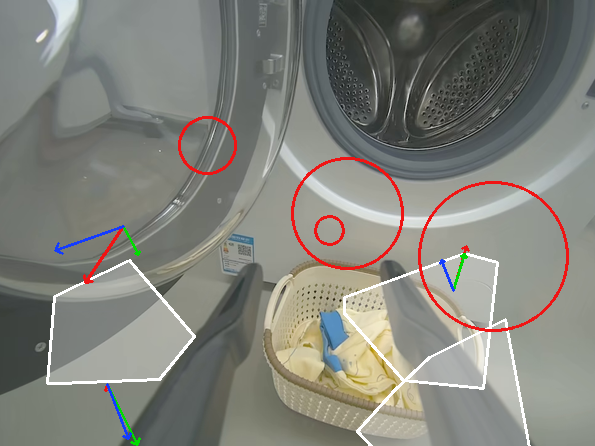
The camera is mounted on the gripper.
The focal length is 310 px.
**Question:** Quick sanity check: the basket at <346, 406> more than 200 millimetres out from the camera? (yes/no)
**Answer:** yes

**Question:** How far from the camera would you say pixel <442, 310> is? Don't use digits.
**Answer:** four hundred sixty-one millimetres

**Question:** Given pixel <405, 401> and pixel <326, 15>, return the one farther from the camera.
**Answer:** pixel <405, 401>

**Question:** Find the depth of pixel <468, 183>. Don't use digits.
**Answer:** four hundred sixteen millimetres

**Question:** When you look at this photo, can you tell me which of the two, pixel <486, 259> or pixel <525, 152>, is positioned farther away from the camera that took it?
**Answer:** pixel <486, 259>

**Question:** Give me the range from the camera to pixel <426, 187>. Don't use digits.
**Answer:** four hundred thirty-three millimetres

